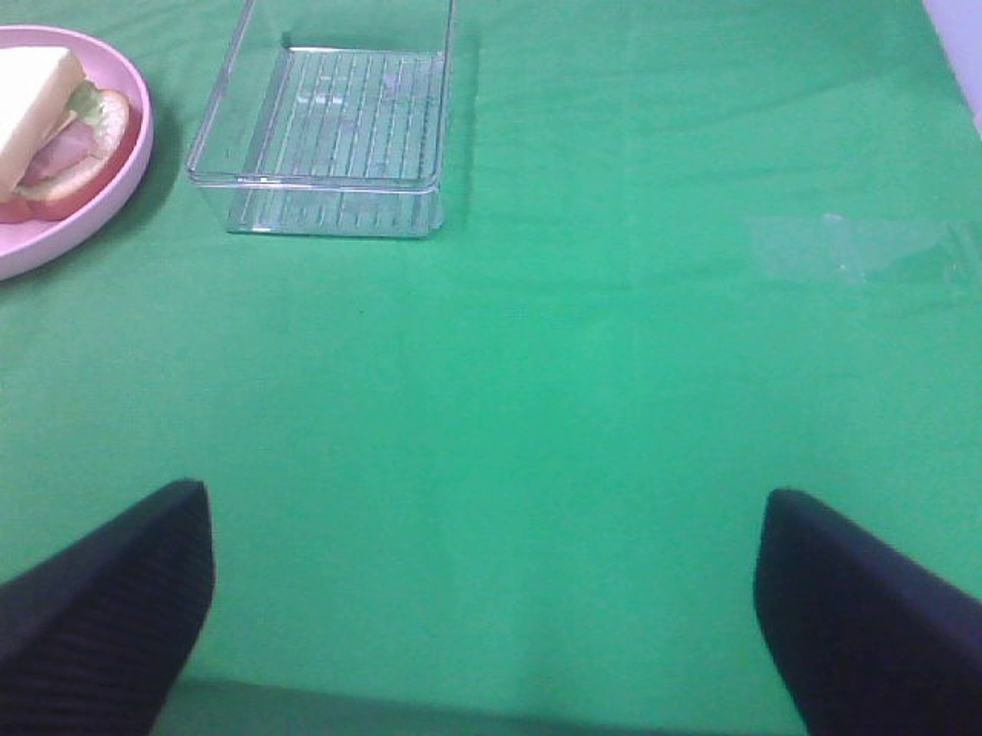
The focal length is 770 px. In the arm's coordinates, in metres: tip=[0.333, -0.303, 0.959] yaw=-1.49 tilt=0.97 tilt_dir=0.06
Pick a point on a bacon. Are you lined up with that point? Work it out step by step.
Bacon: pixel (72, 144)
Going straight down, the gripper lands at: (463, 734)
Gap right in the picture ≈ -0.221 m
Gap up in the picture ≈ 0.296 m
Picture right, in the arm's axes = (cos(yaw), sin(yaw)) = (cos(-1.49), sin(-1.49)) = (0.081, -0.997)
Picture up, in the arm's axes = (-sin(yaw), cos(yaw)) = (0.997, 0.081)
Move = gap right × picture right + gap up × picture up = -0.221 × (0.081, -0.997) + 0.296 × (0.997, 0.081) = (0.277, 0.244) m
Goal = tip + move = (0.333, -0.303) + (0.277, 0.244) = (0.610, -0.059) m
Distance to move = √(0.277² + 0.244²) = 0.369 m
Lined up (within 0.02 m)? 0.369 ≥ 0.02, so no
